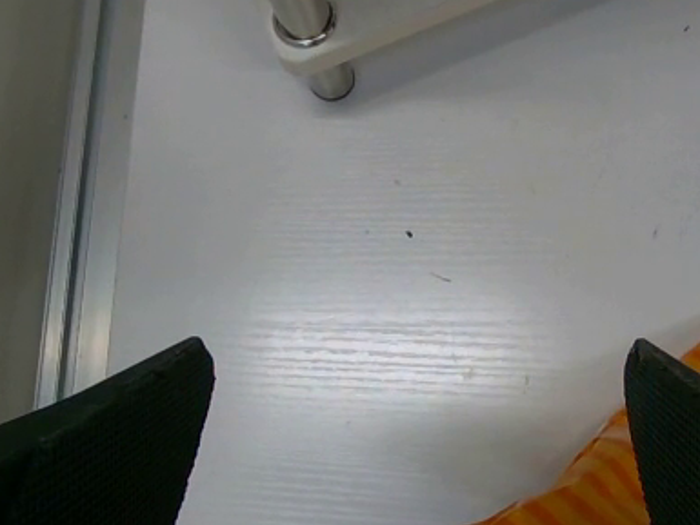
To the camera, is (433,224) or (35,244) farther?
(35,244)

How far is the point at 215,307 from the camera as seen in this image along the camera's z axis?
383 mm

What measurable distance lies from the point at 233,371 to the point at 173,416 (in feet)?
0.80

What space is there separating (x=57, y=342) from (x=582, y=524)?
0.28 metres

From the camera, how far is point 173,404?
13.6cm

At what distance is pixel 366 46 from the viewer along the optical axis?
0.33 m

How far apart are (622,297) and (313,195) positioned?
17.1 cm

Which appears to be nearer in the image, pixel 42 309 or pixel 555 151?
pixel 555 151

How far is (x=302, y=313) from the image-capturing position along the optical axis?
0.38 metres

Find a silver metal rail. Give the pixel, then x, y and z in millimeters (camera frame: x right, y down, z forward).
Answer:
[88,155], at (-145, -60, 422)

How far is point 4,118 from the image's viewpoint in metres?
0.43

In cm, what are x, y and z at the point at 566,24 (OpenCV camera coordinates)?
(12.1, -13.3, 38.7)

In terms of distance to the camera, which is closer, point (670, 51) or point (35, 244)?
point (670, 51)

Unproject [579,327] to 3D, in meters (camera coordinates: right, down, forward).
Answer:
(0.117, 0.033, 0.353)

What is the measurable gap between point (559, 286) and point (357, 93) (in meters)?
0.15

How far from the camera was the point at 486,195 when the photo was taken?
374mm

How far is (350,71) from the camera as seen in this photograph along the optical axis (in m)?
0.39

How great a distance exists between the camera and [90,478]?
10.8 centimetres
